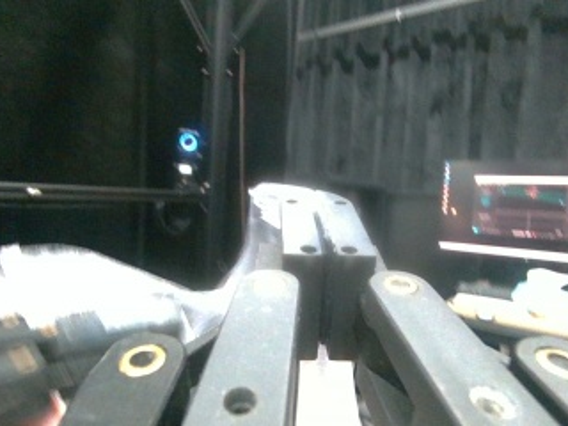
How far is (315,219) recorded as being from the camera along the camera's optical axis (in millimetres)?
98

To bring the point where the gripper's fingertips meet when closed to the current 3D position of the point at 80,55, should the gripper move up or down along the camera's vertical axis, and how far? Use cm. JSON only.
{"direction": "up", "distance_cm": 46.1}

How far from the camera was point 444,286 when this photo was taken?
5.827ft

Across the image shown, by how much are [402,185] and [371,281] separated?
6.650ft

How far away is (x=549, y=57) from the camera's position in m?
1.648

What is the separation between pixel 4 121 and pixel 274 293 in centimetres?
116.4

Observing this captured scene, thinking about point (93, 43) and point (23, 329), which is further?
point (93, 43)

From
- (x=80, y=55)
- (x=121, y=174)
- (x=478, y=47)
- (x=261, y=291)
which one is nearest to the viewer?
(x=261, y=291)

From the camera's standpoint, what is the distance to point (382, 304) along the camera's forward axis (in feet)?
0.218

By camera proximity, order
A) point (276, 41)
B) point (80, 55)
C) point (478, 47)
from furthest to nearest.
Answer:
1. point (478, 47)
2. point (276, 41)
3. point (80, 55)

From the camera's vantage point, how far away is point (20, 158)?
1.009m

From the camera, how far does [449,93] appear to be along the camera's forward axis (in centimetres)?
187.0

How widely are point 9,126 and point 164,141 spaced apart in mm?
507

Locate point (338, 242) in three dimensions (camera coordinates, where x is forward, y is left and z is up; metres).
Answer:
(0.083, -0.012, -0.006)

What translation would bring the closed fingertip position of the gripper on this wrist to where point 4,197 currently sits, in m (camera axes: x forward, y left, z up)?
(0.809, 0.684, 0.043)

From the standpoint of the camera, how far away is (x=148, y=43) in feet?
4.195

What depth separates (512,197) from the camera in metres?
1.396

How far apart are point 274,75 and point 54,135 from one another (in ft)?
2.673

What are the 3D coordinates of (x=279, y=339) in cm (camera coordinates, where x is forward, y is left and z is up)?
(5.7, 0.1, -1.9)

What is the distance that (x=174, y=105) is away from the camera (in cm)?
141.8

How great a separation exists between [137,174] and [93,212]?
8.25 inches

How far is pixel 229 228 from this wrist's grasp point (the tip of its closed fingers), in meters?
1.473

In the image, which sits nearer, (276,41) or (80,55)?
(80,55)

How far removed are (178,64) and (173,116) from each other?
186mm

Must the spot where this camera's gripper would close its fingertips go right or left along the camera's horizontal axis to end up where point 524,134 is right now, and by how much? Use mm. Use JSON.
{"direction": "right", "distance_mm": 1053}

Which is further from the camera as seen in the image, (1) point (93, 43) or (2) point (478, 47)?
(2) point (478, 47)

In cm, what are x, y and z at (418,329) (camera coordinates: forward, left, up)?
(5.9, -2.1, -1.8)
